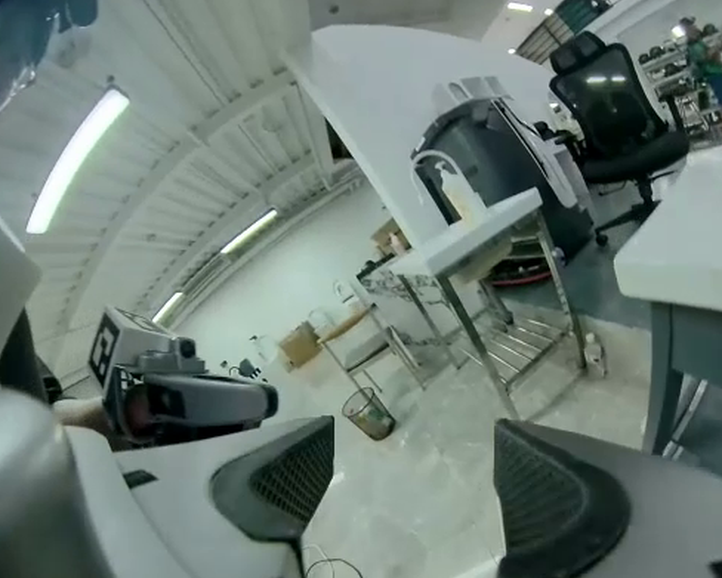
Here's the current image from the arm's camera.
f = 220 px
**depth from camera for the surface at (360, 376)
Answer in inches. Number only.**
87.8

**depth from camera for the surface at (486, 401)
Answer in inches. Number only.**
36.6

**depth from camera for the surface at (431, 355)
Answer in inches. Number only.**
64.5

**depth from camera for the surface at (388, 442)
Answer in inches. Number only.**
44.5

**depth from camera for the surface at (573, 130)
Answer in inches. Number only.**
75.4

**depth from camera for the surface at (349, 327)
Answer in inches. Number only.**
50.1

